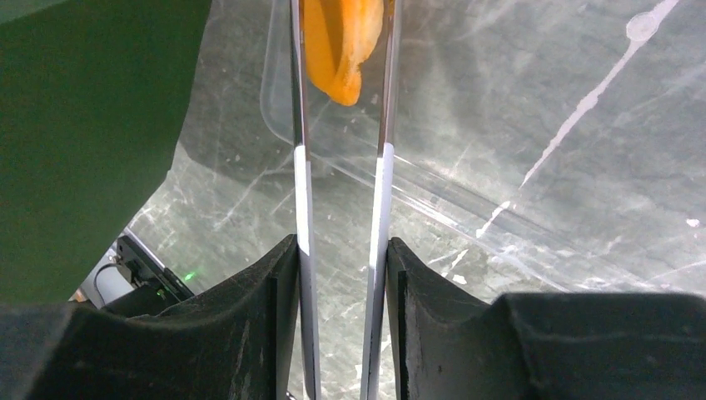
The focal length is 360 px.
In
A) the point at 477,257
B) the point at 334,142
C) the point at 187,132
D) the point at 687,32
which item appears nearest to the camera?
the point at 687,32

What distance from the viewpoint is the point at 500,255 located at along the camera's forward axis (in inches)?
8.58

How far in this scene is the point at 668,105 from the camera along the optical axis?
0.513ft

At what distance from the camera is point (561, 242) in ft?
0.649

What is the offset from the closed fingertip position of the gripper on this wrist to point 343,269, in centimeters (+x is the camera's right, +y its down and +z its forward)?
(-0.7, 3.8, 14.0)

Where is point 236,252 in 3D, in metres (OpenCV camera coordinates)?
(-0.121, 0.054, 0.356)

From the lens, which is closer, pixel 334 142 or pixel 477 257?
pixel 477 257

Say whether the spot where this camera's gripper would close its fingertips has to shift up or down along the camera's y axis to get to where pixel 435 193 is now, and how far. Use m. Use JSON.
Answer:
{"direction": "up", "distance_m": 0.022}

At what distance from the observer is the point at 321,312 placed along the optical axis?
0.319 meters

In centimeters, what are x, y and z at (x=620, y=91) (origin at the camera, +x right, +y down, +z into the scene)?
(11.9, -4.9, 16.3)

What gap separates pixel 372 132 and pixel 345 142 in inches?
0.91

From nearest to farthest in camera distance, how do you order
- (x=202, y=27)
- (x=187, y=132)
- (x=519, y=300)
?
(x=519, y=300), (x=202, y=27), (x=187, y=132)

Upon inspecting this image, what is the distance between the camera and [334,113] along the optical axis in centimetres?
24.6

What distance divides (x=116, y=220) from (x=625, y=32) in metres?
0.323

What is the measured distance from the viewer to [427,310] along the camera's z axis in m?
0.070

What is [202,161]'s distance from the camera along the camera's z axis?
1.110 ft

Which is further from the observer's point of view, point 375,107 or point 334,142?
point 334,142

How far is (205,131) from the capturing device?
322mm

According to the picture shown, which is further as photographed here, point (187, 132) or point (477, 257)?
point (187, 132)

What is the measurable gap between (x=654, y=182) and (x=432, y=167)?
0.358 ft

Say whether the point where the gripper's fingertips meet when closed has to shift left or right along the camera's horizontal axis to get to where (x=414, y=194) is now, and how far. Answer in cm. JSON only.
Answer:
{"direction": "right", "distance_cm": 4.1}

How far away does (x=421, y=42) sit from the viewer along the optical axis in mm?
201

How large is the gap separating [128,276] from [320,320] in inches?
11.95

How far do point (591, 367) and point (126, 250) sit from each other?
1.775ft

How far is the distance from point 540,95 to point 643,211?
0.075 metres

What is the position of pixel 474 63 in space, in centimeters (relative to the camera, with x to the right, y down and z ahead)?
(6.1, -7.1, 19.1)

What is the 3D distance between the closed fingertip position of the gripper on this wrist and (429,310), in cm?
8.2
